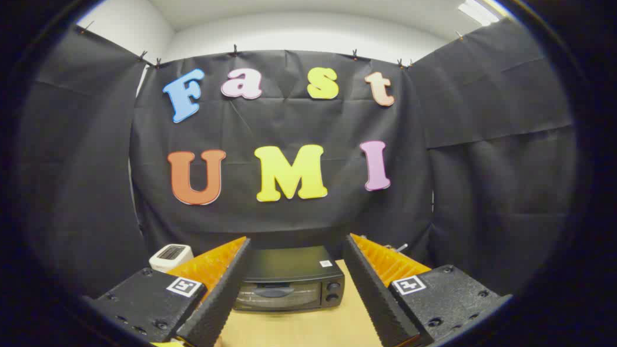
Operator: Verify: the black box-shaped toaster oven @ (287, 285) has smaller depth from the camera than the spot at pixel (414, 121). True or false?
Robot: True
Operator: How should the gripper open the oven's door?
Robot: Grip the handle and pull gently.
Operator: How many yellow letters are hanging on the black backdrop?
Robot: There are two yellow letters on the backdrop.
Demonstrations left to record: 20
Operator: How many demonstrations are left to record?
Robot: There are 20 demonstrations left to record.
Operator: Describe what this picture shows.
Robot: A fisheye view past two gripper fingers shows a black toaster oven on a light wooden table, with colorful letters spelling "Fast UMI" on a black cloth behind it.
